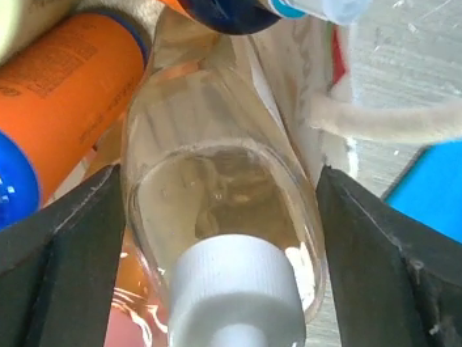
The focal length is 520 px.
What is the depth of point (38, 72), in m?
0.22
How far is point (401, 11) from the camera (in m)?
0.31
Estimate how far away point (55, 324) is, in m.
0.09
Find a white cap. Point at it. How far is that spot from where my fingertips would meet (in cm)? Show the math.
Where the fingertips would meet: at (222, 176), depth: about 14.9 cm
White cap: at (238, 330), depth: about 10.3 cm
Forward = object depth - fingertip depth = 10.3 - 14.9 = -4.6 cm
Right of the fingertips: about 0.4 cm
Down from the fingertips: about 2.5 cm
Total distance = sqrt(forward^2 + right^2 + down^2) = sqrt((-4.6)^2 + 0.4^2 + 2.5^2) = 5.3 cm
